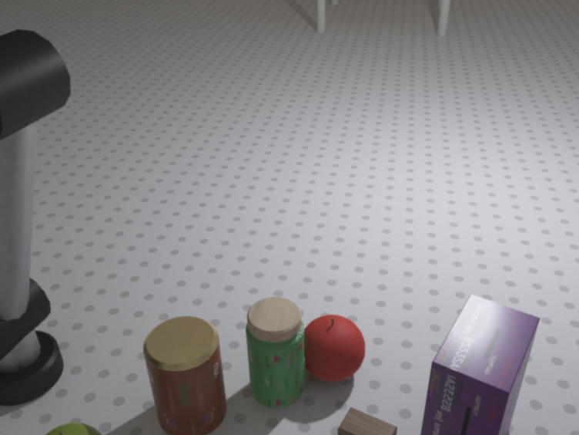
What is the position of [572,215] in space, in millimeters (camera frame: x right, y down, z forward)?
(458, -3, 949)

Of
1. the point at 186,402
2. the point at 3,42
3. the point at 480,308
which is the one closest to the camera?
the point at 3,42

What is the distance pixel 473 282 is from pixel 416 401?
0.233m

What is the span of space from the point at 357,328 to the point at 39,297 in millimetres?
351

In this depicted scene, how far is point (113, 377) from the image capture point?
0.681m

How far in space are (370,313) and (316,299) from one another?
0.246 ft

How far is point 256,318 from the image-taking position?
23.35 inches

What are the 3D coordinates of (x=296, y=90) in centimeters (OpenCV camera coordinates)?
(1.8, -31.3, 144.9)

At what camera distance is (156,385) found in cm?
57.0

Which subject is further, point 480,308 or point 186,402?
point 186,402

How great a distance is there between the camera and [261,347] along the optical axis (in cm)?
58.7

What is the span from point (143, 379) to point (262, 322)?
18.6 centimetres

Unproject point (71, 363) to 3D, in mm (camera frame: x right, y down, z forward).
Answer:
(-261, 174, 701)

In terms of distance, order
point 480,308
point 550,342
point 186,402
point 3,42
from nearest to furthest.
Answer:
1. point 3,42
2. point 480,308
3. point 186,402
4. point 550,342

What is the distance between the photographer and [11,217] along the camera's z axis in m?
0.514

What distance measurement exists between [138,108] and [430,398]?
1.072 m

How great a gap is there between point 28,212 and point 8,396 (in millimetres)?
236

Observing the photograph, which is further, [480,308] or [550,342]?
[550,342]

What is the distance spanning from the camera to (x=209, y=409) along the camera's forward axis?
591 millimetres

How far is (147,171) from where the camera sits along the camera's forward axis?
1107mm

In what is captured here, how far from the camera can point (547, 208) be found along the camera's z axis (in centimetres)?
96.8

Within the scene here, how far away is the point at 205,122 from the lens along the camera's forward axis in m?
1.297
